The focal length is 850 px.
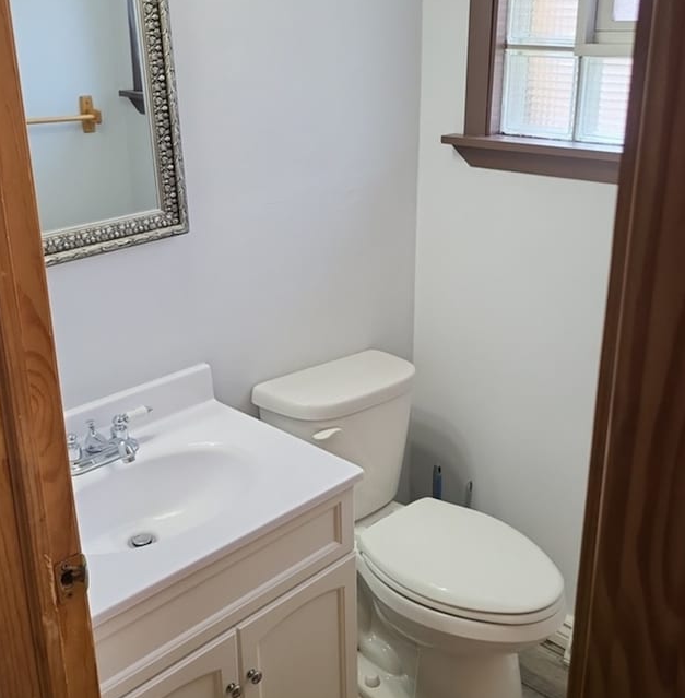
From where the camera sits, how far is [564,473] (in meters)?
2.12

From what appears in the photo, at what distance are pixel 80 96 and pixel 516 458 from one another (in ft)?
4.49

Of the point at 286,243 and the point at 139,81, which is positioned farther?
the point at 286,243

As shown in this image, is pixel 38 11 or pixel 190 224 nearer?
pixel 38 11

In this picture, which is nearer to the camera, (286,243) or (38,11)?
(38,11)

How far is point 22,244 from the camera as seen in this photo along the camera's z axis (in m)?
0.81

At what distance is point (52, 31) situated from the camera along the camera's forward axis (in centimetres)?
146

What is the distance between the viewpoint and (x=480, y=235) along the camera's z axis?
6.92ft

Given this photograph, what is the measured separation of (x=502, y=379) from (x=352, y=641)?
0.80 meters

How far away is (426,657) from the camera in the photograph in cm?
190

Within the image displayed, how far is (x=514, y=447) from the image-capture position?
2203mm

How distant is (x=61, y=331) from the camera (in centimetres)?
156

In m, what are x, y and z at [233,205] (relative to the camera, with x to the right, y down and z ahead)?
(-0.23, -0.30, 1.79)

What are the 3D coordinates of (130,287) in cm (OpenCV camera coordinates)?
(-41, -12, 165)

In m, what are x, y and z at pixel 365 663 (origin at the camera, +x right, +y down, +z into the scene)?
(0.06, 0.78, 2.10)

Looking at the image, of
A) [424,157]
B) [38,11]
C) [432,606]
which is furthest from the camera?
[424,157]

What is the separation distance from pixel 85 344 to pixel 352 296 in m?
0.74

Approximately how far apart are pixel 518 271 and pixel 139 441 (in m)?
0.99

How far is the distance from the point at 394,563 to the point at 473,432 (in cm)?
60

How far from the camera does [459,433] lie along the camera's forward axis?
232 centimetres

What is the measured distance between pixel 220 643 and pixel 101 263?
0.72 metres

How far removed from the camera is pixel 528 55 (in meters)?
1.98

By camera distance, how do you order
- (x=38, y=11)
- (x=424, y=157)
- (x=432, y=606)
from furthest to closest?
1. (x=424, y=157)
2. (x=432, y=606)
3. (x=38, y=11)
